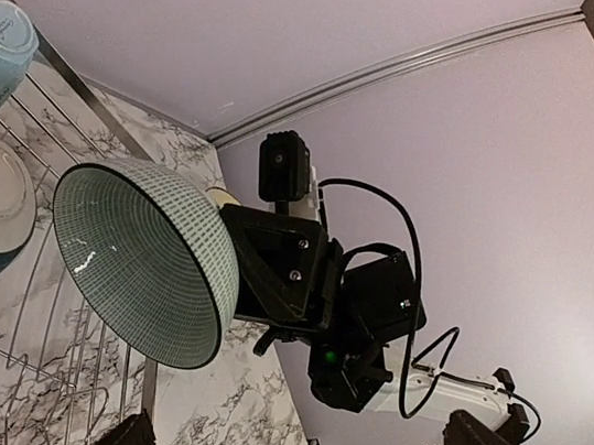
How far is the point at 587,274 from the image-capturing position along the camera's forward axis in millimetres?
600

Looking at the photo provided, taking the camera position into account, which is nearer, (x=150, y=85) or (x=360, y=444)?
(x=150, y=85)

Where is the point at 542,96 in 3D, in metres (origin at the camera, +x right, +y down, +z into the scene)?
(0.527, -0.279, 0.652)

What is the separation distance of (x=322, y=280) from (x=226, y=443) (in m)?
0.370

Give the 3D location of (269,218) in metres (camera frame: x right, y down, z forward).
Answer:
(-0.016, -0.002, 0.213)

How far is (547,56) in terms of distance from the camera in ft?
2.136

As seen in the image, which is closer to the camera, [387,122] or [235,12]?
[235,12]

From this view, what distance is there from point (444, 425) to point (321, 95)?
0.757 m

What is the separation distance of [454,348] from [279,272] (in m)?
0.596

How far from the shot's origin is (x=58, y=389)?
0.868 ft

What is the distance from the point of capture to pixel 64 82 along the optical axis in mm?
402

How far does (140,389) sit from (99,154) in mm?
298

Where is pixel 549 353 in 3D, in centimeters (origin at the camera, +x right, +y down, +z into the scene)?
(52.3, 26.1, 61.2)

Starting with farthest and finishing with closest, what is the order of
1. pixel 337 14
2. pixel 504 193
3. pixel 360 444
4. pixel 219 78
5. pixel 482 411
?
pixel 360 444 > pixel 504 193 > pixel 219 78 > pixel 337 14 > pixel 482 411

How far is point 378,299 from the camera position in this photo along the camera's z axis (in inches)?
11.72

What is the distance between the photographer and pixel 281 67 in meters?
0.652

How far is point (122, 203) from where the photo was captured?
18.0 cm

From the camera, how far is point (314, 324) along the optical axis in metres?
0.229

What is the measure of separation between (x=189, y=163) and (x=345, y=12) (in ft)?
1.269

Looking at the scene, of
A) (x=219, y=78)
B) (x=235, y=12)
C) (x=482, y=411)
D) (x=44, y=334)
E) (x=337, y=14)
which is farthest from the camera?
(x=219, y=78)

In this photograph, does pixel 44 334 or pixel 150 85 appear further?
pixel 150 85

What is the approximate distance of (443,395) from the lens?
33.4 cm

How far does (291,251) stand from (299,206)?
6.3 centimetres
